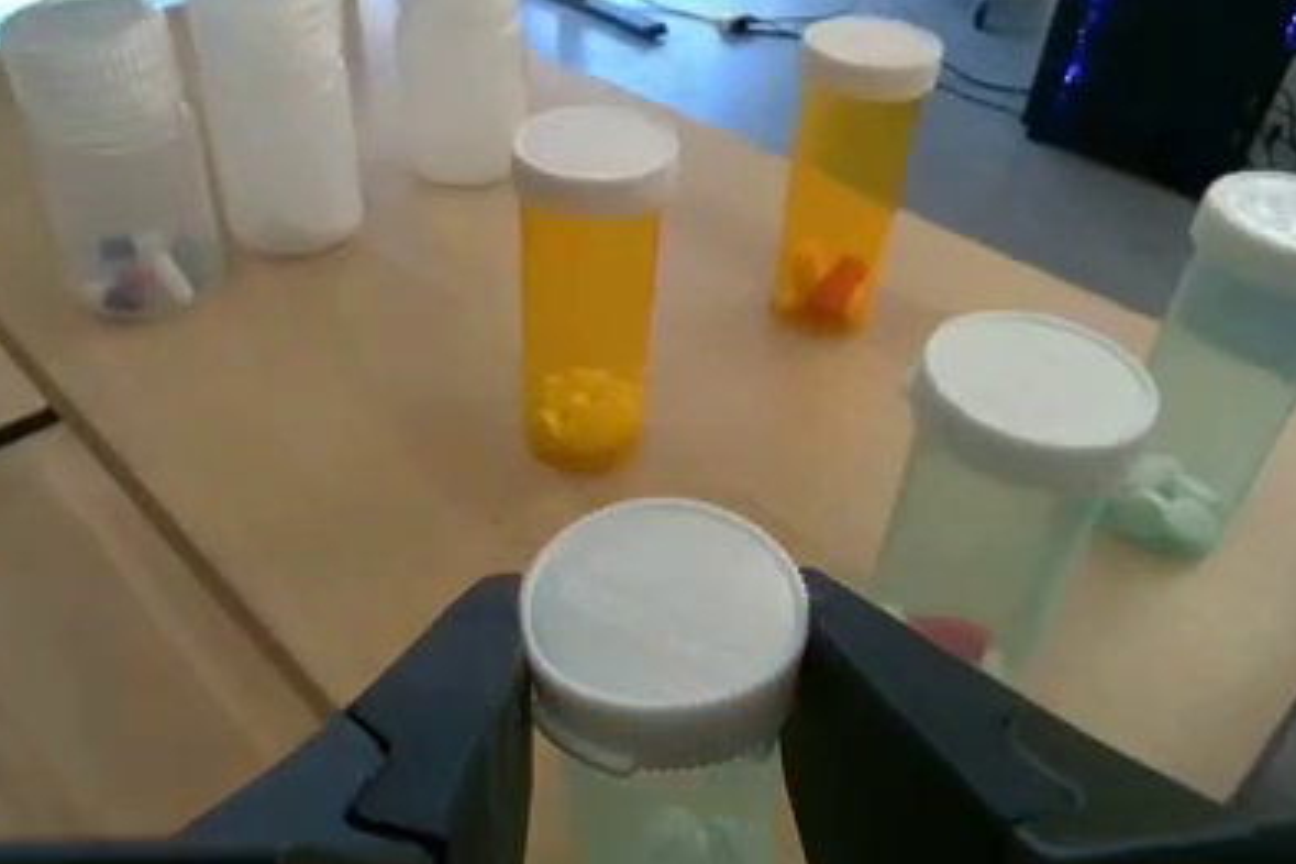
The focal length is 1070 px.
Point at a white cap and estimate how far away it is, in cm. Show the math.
Position in the image: (664, 598)
Edges: (524, 641), (807, 624)
Apparent size = √((807 − 524)² + (641 − 624)²) = 284 px
True size ≈ 2.4 cm
Depth = focal length × true size ÷ apparent size = 1070 × 2.4 ÷ 284 = 9.0 cm
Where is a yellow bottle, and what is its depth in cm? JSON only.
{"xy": [872, 57], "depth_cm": 19.7}
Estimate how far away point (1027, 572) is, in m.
0.130
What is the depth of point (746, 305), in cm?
24.8
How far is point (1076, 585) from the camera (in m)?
0.184
